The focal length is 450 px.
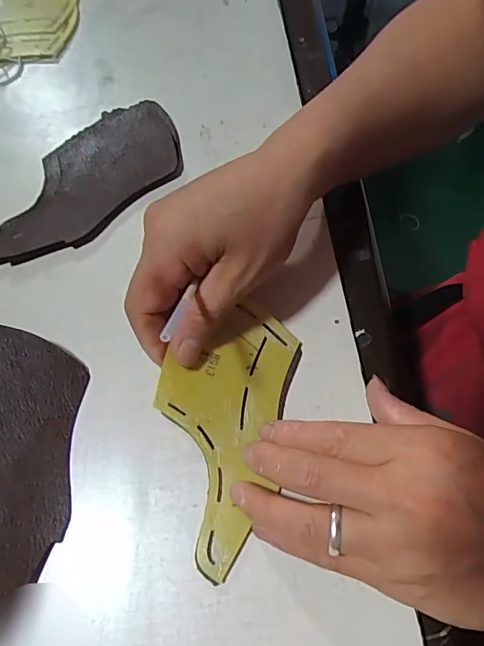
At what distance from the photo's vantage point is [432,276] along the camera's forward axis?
130.3cm

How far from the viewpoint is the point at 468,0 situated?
0.292m

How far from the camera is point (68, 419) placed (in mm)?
258

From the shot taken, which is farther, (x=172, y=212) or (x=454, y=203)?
(x=454, y=203)

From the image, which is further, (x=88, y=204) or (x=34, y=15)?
(x=34, y=15)

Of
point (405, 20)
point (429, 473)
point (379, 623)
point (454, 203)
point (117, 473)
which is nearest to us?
point (429, 473)

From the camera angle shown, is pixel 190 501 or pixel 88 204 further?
pixel 88 204

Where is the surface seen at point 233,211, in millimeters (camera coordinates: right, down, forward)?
(-4, -52, 219)

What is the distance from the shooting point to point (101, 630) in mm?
208

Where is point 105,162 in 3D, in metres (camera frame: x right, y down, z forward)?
(-0.097, -0.113, 0.337)

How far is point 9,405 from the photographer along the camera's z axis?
25.3 centimetres

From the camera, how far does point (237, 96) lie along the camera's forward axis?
37.1 centimetres

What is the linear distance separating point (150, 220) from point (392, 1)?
1208mm

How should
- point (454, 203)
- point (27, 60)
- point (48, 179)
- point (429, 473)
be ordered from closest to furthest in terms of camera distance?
1. point (429, 473)
2. point (48, 179)
3. point (27, 60)
4. point (454, 203)

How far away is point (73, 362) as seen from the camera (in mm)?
271

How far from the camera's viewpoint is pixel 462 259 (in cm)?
128.2

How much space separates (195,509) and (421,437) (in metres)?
0.119

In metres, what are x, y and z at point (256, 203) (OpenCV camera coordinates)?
(0.007, -0.057, 0.222)

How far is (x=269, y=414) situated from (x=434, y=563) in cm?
10.8

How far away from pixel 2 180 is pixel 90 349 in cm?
16.5

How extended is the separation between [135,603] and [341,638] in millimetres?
99

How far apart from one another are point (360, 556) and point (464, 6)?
326mm

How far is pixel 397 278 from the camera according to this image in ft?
4.274
